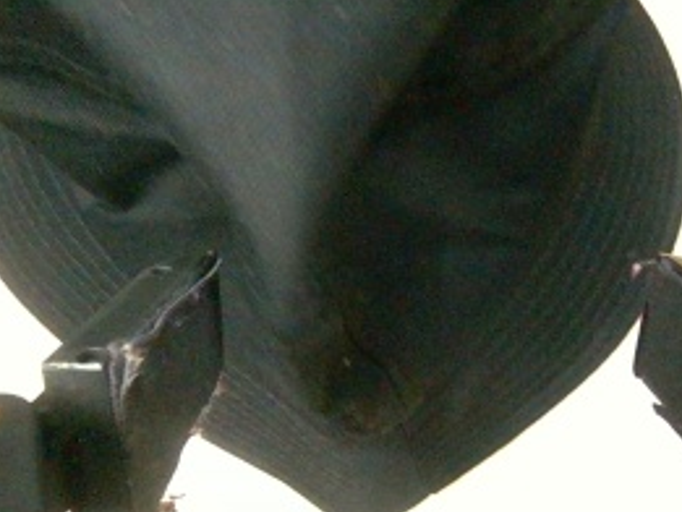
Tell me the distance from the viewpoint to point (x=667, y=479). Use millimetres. Approximately 334mm.
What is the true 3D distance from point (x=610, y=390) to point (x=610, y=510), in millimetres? Approximately 72mm.
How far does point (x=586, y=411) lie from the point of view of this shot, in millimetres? Approximately 339mm.
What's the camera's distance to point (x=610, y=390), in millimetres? Approximately 340mm.
